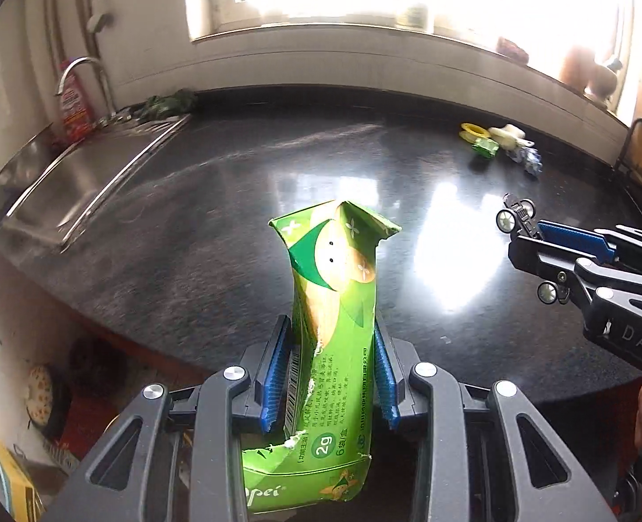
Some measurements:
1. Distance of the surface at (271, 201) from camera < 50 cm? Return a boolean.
True
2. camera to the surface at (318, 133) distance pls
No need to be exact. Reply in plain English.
Measured from the camera, the surface at (318, 133) is 40 cm away.
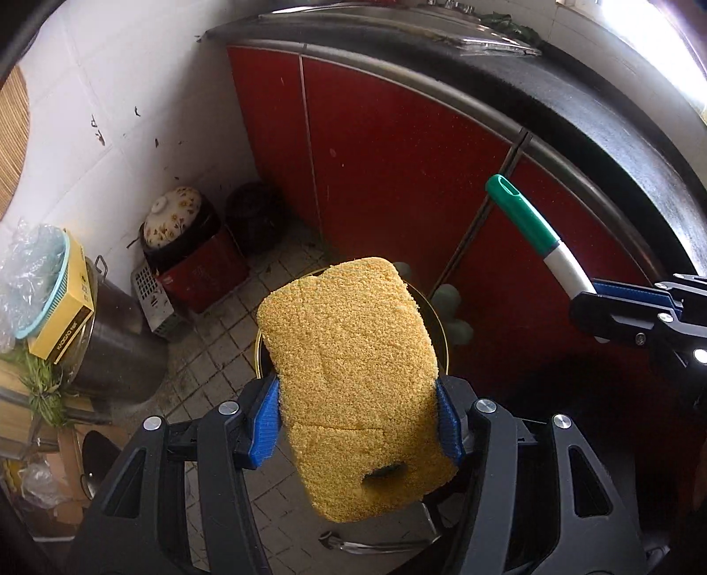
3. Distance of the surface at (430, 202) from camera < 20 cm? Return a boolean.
False
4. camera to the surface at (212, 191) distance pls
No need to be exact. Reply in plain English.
Measured from the camera, the surface at (212, 191) is 84 cm away.
